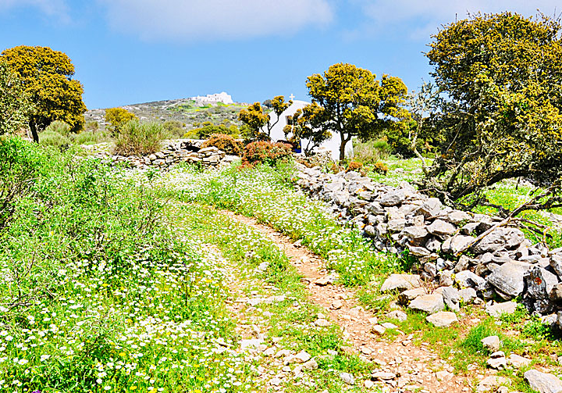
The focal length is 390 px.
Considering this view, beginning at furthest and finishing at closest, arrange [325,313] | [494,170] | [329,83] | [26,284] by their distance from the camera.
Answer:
[329,83]
[494,170]
[325,313]
[26,284]

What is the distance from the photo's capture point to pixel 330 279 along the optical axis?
7.93 m

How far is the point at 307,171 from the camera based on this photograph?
16.5m

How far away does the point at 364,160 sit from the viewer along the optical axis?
2629 centimetres

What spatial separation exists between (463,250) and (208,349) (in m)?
4.93

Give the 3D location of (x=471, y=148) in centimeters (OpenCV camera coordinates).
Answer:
(600, -152, 1229)

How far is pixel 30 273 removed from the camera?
5.70m

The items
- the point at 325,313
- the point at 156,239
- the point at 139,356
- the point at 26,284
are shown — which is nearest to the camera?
the point at 139,356

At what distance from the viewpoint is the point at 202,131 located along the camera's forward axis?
43.6 meters

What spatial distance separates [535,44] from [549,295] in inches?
365

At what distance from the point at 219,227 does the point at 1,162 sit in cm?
570

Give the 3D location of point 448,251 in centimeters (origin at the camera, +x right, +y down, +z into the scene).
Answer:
(319, 106, 743)

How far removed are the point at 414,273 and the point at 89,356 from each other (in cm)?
583

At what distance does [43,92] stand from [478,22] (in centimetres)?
2535

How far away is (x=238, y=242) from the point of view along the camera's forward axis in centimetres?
990

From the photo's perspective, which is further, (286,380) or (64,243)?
(64,243)

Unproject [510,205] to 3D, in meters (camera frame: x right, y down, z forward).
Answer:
(8.11, 0.30, 13.76)

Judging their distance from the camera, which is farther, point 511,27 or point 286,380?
point 511,27

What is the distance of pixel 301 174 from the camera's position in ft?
52.4

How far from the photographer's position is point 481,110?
1104cm

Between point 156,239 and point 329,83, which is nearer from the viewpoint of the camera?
point 156,239

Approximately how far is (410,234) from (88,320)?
5932mm

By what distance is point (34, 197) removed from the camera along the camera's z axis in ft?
29.4
